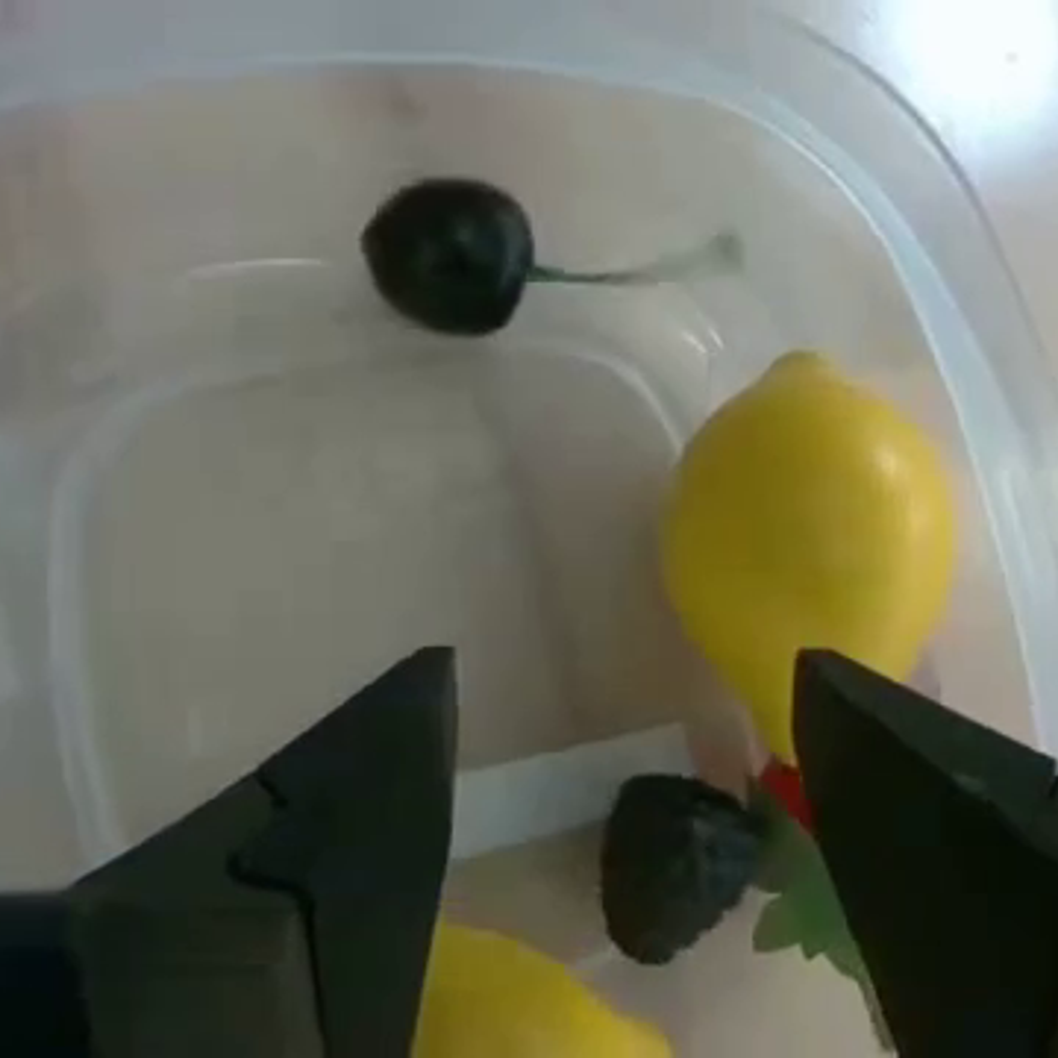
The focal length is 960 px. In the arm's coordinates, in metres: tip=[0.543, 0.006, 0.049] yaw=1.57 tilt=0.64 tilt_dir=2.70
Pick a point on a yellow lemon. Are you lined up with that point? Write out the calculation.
Yellow lemon: pixel (809, 530)
Going straight down, the gripper lands at: (524, 703)
Error right in the picture ≈ 0.032 m
Error up in the picture ≈ 0.024 m
Picture right, in the arm's axes = (cos(yaw), sin(yaw)) = (cos(1.57), sin(1.57)) = (0.001, 1.000)
Picture up, in the arm's axes = (-sin(yaw), cos(yaw)) = (-1.000, 0.001)
Move = error right × picture right + error up × picture up = 0.032 × (0.001, 1.000) + 0.024 × (-1.000, 0.001) = (-0.024, 0.032) m
Goal = tip + move = (0.543, 0.006) + (-0.024, 0.032) = (0.519, 0.038) m
Distance to move = √((-0.024)² + 0.032²) = 0.040 m
Lined up (within 0.02 m)? 0.040 ≥ 0.02, so no
